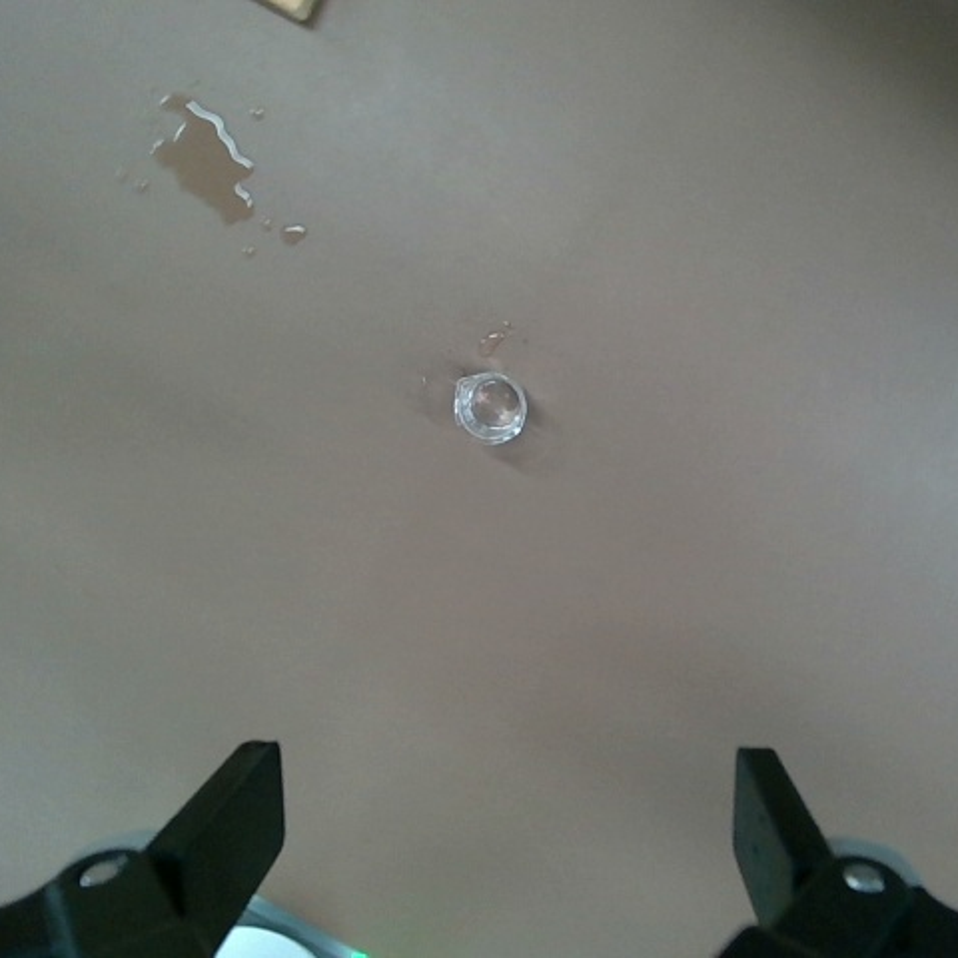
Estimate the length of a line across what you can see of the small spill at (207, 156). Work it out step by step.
Actual size ≈ 4.8 cm
Edges: (180, 180), (230, 137)
Size in the image = √((230 − 180)² + (180 − 137)²) = 66 px
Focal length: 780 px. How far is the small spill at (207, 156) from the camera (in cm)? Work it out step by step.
Depth = focal length × actual size ÷ size in the image = 780 × 4.8 ÷ 66 = 56.7 cm
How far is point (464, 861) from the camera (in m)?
0.645
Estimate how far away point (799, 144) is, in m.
0.544
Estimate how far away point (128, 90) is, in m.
0.548
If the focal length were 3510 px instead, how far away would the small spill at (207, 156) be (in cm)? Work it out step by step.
Depth = focal length × actual size ÷ size in the image = 3510 × 4.8 ÷ 66 = 255.3 cm
